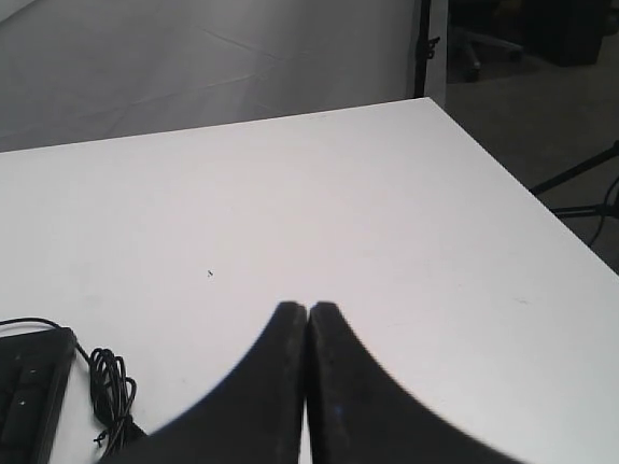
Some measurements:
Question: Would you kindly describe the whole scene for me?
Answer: A mostly bare white tabletop fills the view, with part of a black keyboard-like object and a bundled black cable at the lower left. Two dark gripper fingers reach in from the bottom centre. Behind the table there is a grey panel on the left and a dim floor area with what looks like a wheeled chair base at the upper right.

Question: Along the viewing direction, how far away is the coil at 113,397?
Answer: 13.2 inches.

Question: Please tell me whether the spot at 229,256 or the spot at 109,108 is farther from the camera.
Answer: The spot at 109,108.

Question: Of the two, the keyboard at 0,408 and the spot at 413,206, which one is farther back?
Answer: The spot at 413,206.

Question: camera to the spot at 523,429 distance pls
Answer: 12.1 inches.

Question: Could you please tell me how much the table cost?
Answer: I'm afraid the photo can't show how much the table cost.

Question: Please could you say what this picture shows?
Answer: It shows a dark gripper over a nearly empty white table, with a black keyboard-like object and a bundled cable at the lower left.

